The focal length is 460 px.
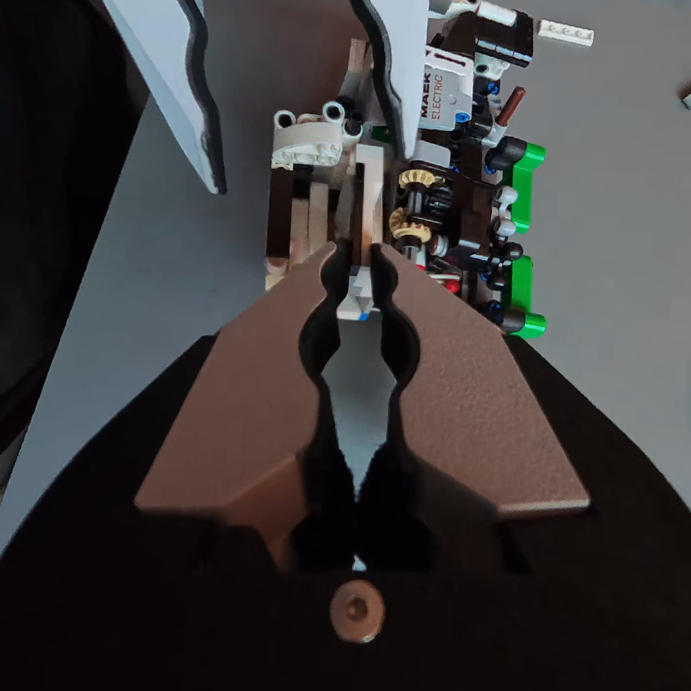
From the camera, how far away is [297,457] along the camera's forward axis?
7.3 cm

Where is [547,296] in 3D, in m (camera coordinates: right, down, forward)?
(0.108, -0.027, 0.236)

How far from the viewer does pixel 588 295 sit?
236 mm

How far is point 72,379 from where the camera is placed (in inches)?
9.03

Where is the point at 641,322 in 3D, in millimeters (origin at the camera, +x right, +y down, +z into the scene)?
(158, -14, 236)

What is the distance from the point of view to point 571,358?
0.768 ft

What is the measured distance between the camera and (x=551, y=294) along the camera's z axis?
0.774ft

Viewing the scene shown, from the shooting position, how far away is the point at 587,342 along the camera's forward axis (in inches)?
9.23

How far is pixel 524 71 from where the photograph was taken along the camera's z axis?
0.242 metres

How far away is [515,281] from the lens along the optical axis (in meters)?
0.162

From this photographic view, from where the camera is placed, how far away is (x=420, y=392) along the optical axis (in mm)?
83

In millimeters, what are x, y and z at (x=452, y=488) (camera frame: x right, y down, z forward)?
(16, 20, 69)
